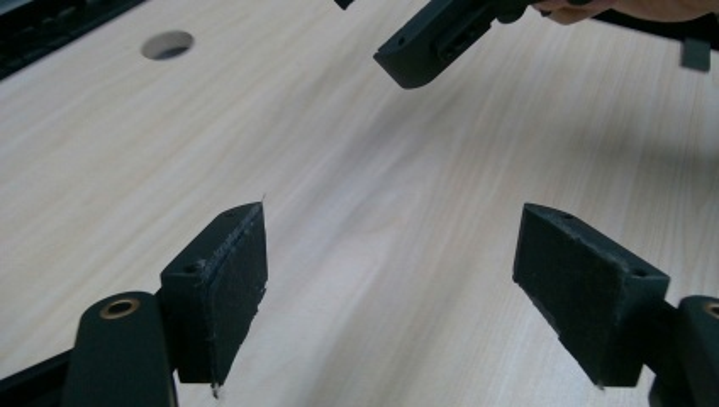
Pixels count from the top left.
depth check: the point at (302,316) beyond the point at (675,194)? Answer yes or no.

no

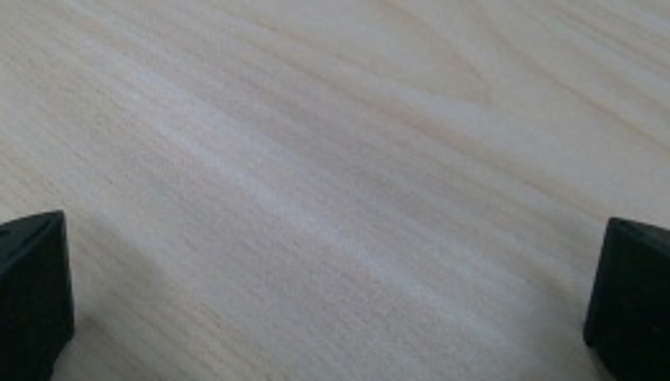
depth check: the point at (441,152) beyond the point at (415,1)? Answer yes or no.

no

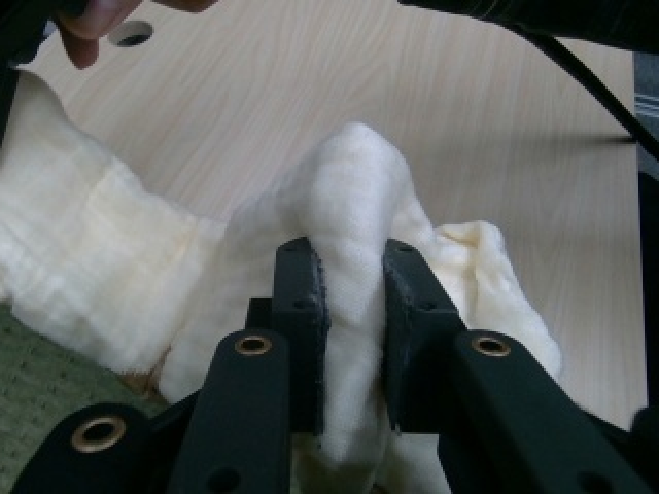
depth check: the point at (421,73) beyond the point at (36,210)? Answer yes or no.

yes

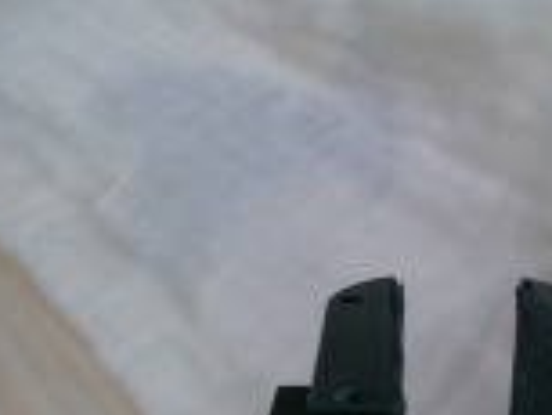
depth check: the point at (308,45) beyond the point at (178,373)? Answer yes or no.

yes

